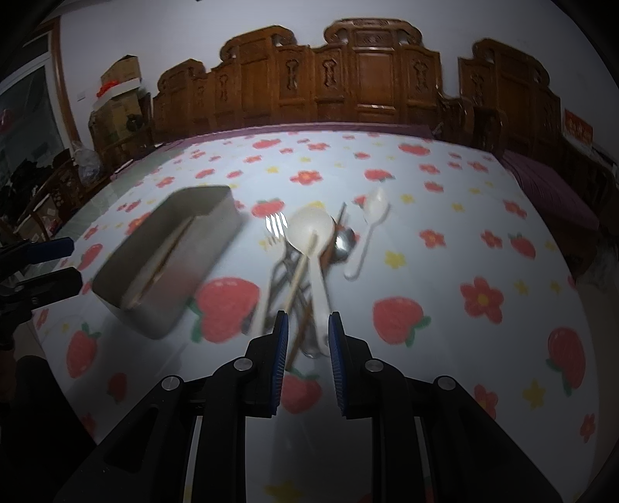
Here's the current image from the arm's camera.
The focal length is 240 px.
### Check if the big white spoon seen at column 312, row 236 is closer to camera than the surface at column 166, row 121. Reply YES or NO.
YES

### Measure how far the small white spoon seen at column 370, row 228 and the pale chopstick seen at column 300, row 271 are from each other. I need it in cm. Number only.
10.5

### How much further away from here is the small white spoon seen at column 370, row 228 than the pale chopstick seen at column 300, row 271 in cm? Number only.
3.8

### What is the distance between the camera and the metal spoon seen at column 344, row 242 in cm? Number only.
24.8

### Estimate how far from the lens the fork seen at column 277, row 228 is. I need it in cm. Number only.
30.3

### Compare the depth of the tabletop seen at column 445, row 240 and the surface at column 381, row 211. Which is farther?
surface at column 381, row 211

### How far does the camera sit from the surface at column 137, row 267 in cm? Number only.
27.2

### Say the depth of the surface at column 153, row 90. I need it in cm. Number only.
132.8

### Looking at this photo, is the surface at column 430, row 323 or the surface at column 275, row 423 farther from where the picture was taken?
surface at column 430, row 323

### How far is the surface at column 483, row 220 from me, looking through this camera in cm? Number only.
27.8

